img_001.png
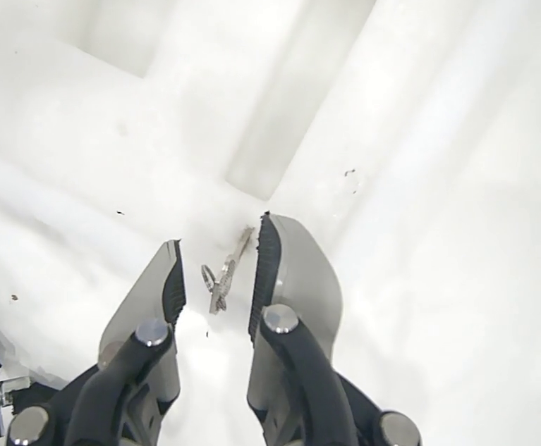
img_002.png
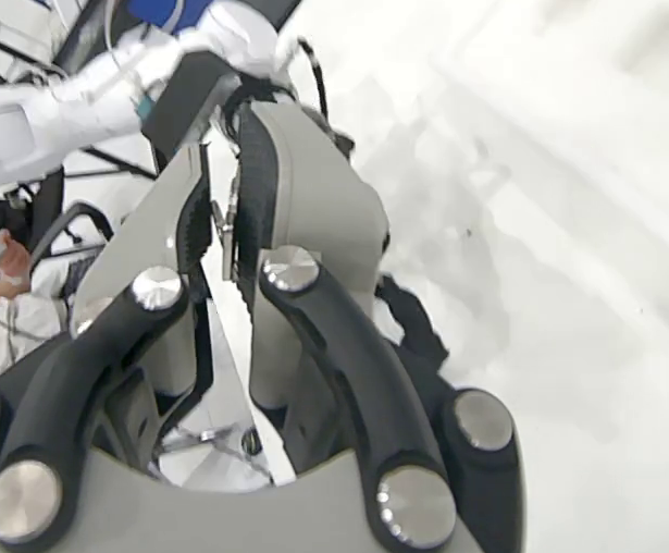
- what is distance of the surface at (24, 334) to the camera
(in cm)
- 94.0cm
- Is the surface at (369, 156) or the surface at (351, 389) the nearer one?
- the surface at (351, 389)
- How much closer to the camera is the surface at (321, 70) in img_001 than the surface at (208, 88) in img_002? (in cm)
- 15.1cm
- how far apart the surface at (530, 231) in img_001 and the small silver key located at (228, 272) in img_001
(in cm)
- 14.8cm
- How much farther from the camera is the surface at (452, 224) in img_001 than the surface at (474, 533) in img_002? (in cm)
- 10.4cm
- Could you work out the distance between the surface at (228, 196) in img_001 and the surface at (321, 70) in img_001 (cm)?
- 6.3cm
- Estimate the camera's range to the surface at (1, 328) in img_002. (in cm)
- 94.1cm
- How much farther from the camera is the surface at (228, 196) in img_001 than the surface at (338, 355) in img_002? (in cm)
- 6.8cm
